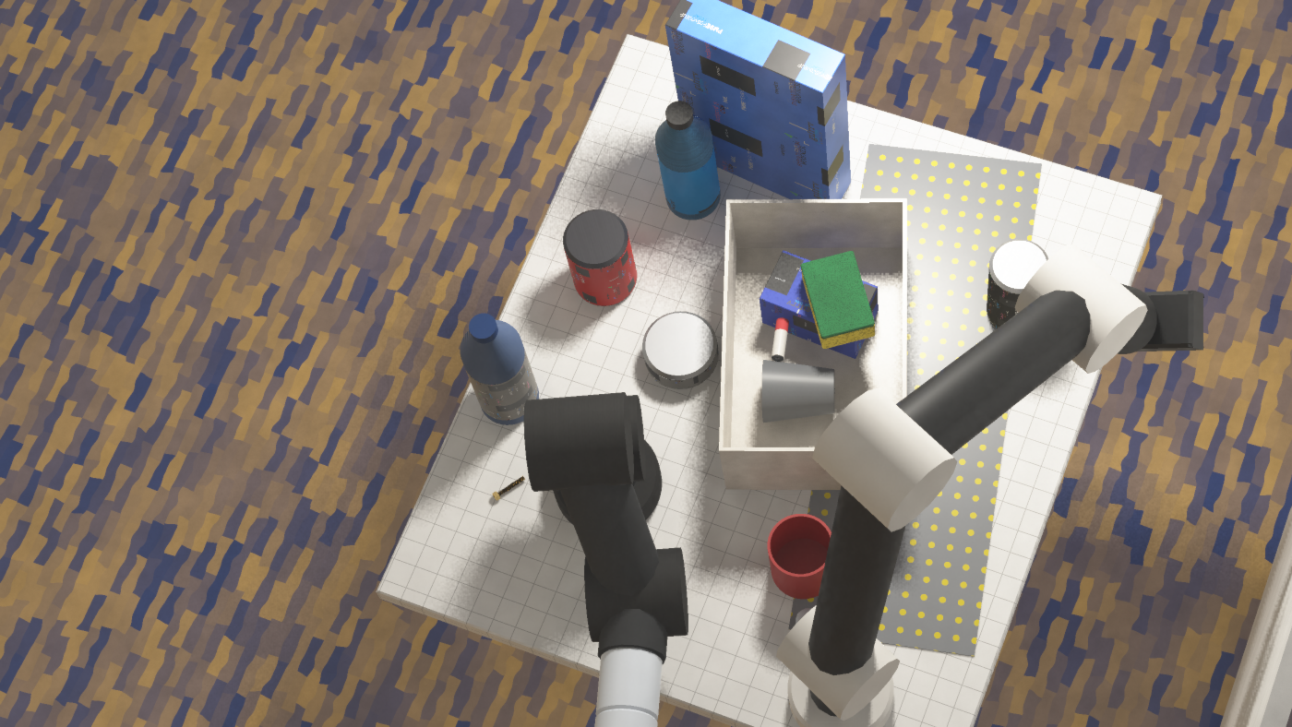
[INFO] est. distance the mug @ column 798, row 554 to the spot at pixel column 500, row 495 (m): 0.34
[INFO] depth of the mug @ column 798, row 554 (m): 2.85
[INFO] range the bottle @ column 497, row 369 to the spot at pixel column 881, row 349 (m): 0.45
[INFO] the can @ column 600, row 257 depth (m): 2.90
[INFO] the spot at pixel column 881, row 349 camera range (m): 2.94
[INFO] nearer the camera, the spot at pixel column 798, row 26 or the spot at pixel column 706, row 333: spot at pixel column 706, row 333
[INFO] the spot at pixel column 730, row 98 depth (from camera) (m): 2.87
